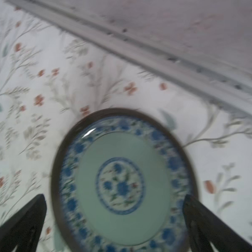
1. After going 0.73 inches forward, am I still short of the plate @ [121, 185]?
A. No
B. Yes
B. Yes
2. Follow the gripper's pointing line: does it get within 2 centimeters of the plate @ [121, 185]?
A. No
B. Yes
A. No
